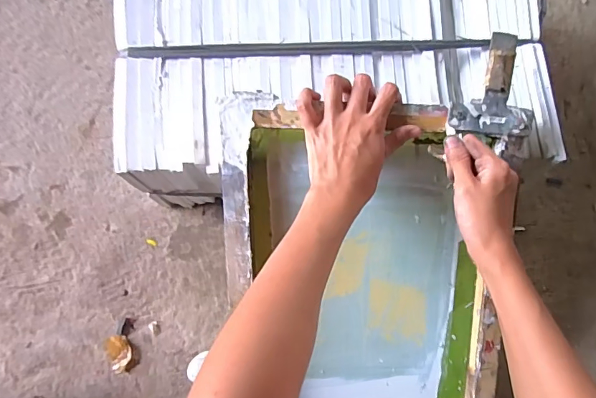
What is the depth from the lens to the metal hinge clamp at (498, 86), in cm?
40.8
